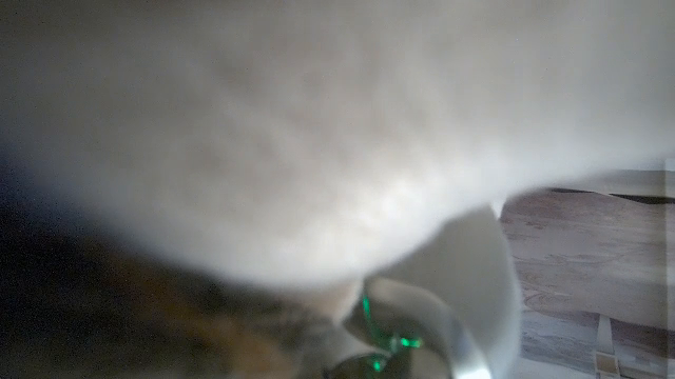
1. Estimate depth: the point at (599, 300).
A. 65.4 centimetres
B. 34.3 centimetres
B.
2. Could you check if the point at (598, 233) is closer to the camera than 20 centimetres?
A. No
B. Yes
A.
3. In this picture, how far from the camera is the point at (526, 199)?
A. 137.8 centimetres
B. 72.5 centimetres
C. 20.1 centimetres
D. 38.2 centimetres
D.
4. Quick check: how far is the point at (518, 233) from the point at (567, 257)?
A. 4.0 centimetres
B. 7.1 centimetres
B.
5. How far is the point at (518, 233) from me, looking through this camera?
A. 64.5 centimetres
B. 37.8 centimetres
B.
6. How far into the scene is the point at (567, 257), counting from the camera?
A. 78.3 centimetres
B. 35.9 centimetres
B.
